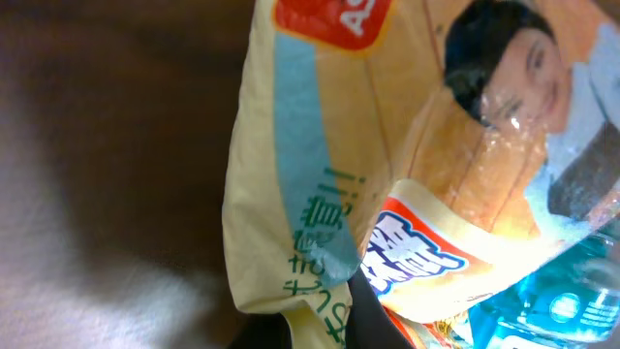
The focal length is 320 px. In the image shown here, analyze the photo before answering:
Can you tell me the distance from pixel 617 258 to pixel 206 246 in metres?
0.146

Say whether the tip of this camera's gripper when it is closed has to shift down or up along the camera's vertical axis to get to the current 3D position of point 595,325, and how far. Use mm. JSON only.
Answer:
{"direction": "down", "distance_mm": 18}

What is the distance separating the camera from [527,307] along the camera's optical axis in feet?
0.370

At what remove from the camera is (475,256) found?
9.0 cm

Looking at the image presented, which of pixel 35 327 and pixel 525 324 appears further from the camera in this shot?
pixel 525 324

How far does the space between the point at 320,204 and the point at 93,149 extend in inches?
2.39

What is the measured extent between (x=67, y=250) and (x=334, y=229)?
0.240 ft

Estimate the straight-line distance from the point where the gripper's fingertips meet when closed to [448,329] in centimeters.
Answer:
6.9

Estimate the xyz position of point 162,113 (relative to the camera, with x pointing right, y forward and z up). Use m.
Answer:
(-0.039, 0.084, 0.016)

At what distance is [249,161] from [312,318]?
0.035m

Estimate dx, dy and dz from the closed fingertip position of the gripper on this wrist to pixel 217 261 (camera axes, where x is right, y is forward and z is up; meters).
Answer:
(-0.029, 0.006, 0.007)

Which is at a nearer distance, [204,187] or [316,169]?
[316,169]

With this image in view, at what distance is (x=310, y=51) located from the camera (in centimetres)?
6.2

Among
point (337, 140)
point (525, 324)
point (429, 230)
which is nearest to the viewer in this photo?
point (337, 140)

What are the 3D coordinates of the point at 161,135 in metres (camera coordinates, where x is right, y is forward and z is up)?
(-0.040, 0.085, 0.010)

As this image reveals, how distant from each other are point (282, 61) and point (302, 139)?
0.016 meters

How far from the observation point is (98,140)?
8.0 centimetres

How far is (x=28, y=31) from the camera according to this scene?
0.070 meters

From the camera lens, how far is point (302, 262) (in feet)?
0.232

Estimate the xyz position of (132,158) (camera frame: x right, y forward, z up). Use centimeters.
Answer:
(-4.7, 8.4, 0.4)

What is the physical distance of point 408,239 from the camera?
88 millimetres

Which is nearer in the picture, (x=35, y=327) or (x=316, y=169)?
(x=316, y=169)

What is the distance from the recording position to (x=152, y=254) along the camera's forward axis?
9.3 centimetres

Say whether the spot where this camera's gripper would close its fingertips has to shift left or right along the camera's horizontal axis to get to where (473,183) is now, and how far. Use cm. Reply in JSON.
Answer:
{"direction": "right", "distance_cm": 4.5}

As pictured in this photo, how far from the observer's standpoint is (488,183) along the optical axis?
0.282ft

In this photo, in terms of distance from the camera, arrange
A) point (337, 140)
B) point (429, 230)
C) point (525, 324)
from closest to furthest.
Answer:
1. point (337, 140)
2. point (429, 230)
3. point (525, 324)

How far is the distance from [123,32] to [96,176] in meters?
0.038
